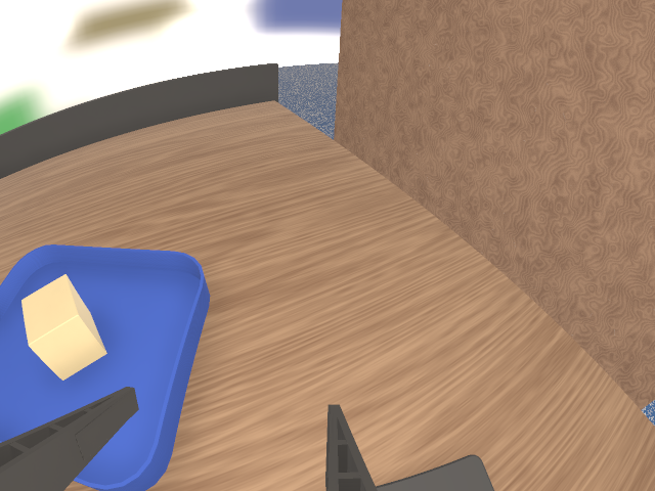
<question>Does the block located at 61,328 sit beyond the 20 centimetres mark from the camera?</question>
<answer>Yes</answer>
<question>How distant is point 521,11 from the tray located at 133,341 (centimeters)? Roughly is fine. Don't use digits.</question>
<answer>Seventy-five centimetres</answer>
<question>How much distance separates the camera from point 139,240 (centimeters)? Roughly is fine. Don't use digits.</question>
<answer>Forty-three centimetres</answer>
<question>Is the camera closer to the tray located at 133,341 than to point 317,207?</question>
<answer>Yes</answer>
<question>Less than 40 centimetres between the lens and point 542,432?</question>
<answer>Yes</answer>
<question>What is the depth value of point 613,279 (centimeters)? Roughly is fine. Don't use digits.</question>
<answer>Forty-three centimetres</answer>
